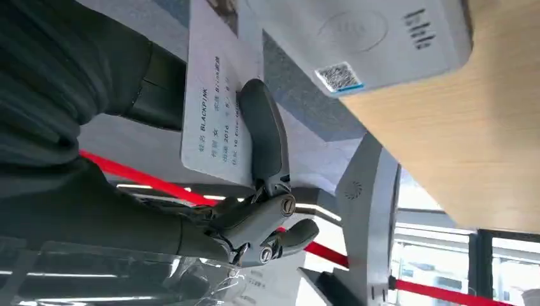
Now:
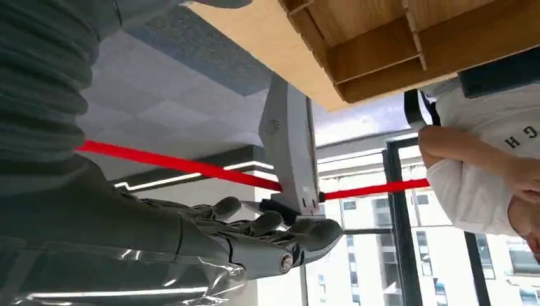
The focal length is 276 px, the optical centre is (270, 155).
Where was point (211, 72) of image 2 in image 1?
[298, 112]
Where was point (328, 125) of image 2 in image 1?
[410, 191]
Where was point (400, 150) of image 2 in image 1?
[493, 239]
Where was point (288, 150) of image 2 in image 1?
[367, 223]
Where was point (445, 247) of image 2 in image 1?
out of view
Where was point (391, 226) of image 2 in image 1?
out of view
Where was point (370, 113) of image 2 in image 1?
hidden
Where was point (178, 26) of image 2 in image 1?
[279, 63]
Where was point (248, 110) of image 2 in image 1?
[325, 155]
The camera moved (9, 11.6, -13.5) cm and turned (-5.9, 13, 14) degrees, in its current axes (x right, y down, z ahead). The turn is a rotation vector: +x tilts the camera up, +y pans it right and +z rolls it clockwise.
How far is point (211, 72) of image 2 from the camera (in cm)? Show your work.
Match in image 1: (298, 112)
Lens distortion: small
Without the rotation = (298, 112) rotated by (5.9, -13, -14) degrees = (220, 84)
Parallax in y = 84 - 72 = 12 px
Pixels from centre = 84 - 155 = -71 px
Depth = (focal length * move down - pixels from centre * move ahead) / parallax = (276 * 11.6 - (-71) * (-13.5)) / 12 = (3201.6 - 958.5) / 12 = 2243.1 / 12 = 186.9 cm
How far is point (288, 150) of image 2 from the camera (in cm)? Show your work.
Match in image 1: (367, 223)
Lens distortion: small
Without the rotation = (367, 223) rotated by (5.9, -13, -14) degrees = (309, 175)
Parallax in y = 175 - 150 = 25 px
Pixels from centre = 175 - 155 = 20 px
Depth = (focal length * move down - pixels from centre * move ahead) / parallax = (276 * 11.6 - 20 * (-13.5)) / 25 = (3201.6 - (-270)) / 25 = 3471.6 / 25 = 138.9 cm
